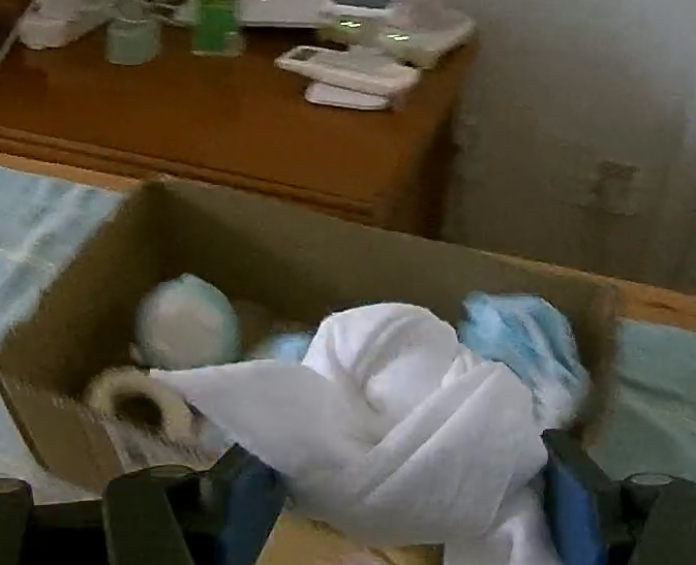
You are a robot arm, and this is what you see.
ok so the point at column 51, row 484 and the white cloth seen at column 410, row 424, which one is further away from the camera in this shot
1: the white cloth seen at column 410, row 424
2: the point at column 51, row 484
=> 2
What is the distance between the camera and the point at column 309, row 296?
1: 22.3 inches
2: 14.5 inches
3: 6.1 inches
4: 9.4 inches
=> 2
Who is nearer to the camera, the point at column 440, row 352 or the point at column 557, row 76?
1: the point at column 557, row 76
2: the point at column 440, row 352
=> 2
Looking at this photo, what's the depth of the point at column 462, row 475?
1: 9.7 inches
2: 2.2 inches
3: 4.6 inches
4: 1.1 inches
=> 3
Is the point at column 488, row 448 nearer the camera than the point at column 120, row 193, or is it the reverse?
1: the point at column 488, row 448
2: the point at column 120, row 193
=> 1
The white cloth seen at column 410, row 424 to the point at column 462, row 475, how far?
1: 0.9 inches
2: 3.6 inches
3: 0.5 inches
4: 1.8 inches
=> 3
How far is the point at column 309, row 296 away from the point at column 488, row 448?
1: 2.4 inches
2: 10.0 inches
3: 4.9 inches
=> 2
